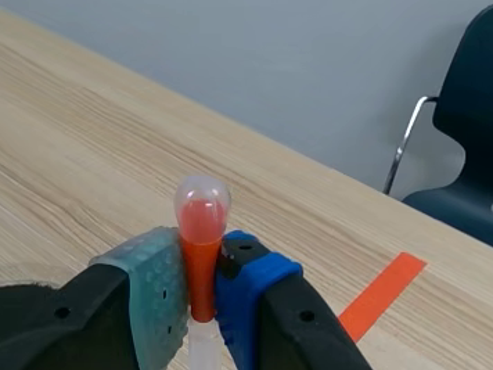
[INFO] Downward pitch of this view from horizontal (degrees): 32
